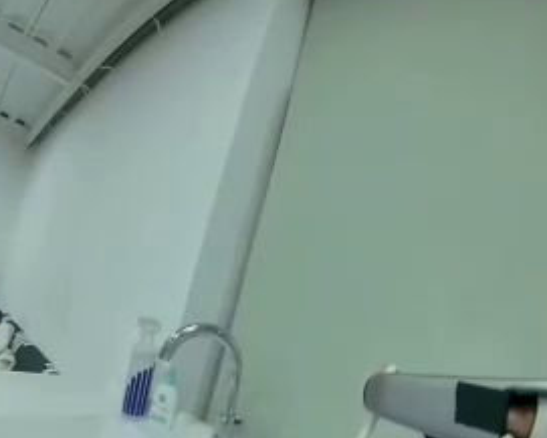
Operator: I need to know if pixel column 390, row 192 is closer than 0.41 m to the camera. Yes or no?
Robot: no
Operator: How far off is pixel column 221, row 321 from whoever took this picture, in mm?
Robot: Estimated at 779 mm.
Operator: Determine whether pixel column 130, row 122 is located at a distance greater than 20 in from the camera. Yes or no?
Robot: yes
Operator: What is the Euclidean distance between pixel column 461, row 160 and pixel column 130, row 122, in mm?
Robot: ~1411 mm
